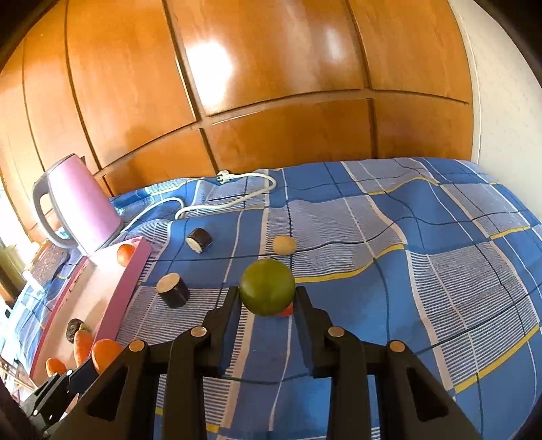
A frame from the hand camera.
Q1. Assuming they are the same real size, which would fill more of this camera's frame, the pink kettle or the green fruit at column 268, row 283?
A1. the green fruit

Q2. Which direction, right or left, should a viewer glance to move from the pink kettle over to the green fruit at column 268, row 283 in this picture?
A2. right

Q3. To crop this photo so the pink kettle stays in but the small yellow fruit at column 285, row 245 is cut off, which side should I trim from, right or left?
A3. right

